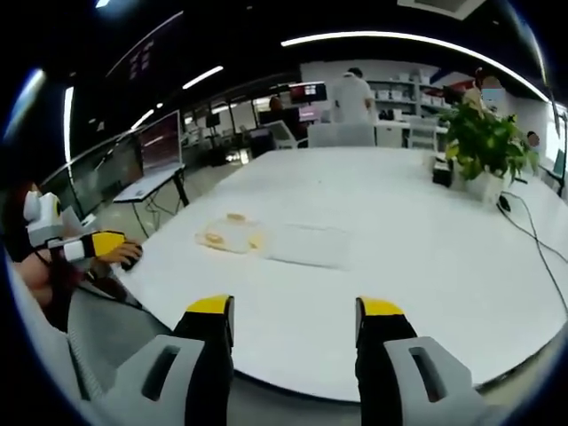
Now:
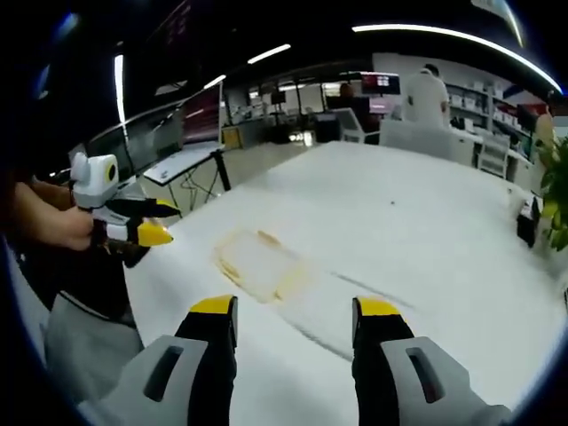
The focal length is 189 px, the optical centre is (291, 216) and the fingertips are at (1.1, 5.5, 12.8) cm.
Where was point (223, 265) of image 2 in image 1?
[207, 238]
